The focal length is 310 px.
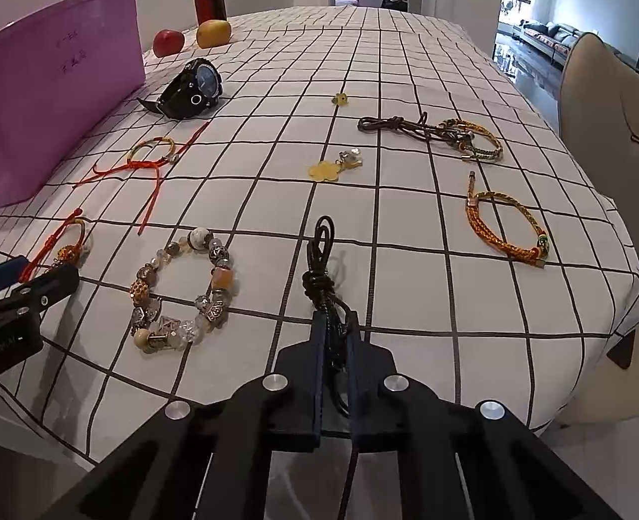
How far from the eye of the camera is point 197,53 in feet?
1.509

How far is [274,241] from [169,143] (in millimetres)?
166

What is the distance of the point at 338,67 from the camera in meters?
0.340

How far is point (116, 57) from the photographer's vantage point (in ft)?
0.962

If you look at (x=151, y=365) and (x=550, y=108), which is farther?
(x=550, y=108)

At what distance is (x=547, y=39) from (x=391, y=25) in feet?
19.253

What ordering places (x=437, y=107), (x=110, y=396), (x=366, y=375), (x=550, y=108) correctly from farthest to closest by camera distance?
1. (x=550, y=108)
2. (x=437, y=107)
3. (x=110, y=396)
4. (x=366, y=375)

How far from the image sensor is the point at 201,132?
0.247 meters

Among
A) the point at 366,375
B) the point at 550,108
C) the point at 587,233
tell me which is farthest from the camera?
the point at 550,108

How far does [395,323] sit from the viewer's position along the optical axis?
131 mm

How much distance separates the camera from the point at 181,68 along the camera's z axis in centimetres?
41.1

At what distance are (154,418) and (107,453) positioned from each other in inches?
3.07

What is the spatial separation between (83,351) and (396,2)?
490.3 cm

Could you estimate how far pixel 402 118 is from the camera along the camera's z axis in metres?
0.225

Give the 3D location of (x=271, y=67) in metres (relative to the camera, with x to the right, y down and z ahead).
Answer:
(-0.067, -0.254, 0.350)

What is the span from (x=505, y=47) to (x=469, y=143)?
5.803 m

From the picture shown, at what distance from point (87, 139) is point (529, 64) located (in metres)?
5.593

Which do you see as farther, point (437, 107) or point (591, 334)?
point (437, 107)

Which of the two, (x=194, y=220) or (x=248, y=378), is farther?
(x=194, y=220)

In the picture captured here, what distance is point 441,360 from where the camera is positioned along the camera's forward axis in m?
0.118

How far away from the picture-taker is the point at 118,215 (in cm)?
18.6

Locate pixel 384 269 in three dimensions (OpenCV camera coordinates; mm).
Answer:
(32, 4, 149)

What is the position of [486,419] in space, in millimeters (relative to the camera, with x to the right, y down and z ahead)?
(40, 39, 60)
